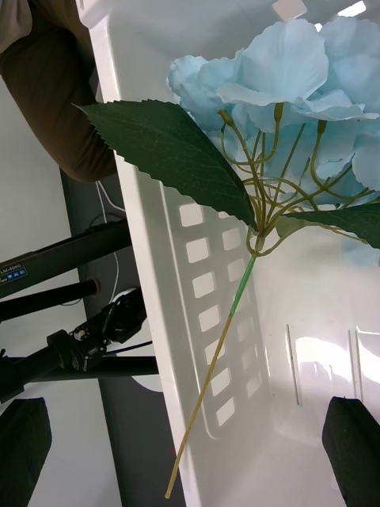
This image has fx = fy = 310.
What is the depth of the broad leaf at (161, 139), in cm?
15.0
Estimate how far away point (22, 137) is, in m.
1.665
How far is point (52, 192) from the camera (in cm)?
179.9
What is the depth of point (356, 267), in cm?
21.5
